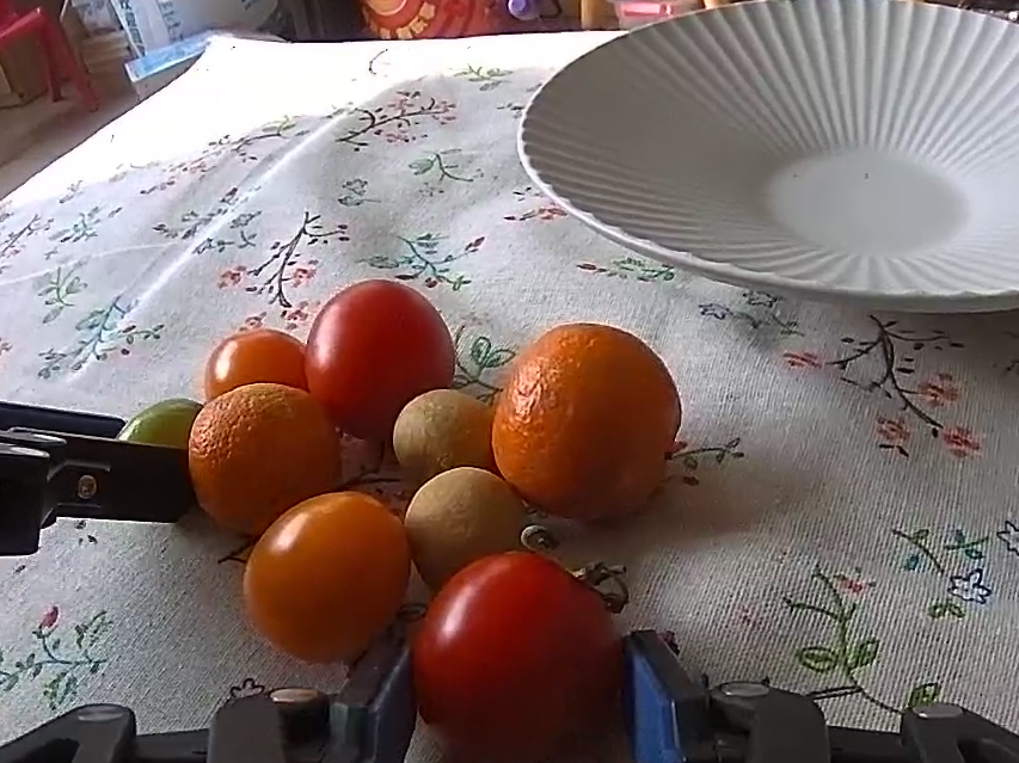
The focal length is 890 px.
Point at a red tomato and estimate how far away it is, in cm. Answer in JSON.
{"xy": [519, 653], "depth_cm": 12.1}
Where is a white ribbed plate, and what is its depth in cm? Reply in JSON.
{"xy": [865, 170], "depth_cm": 25.7}
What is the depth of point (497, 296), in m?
0.247
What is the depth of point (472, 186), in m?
0.303
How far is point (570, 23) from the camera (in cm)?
118.0
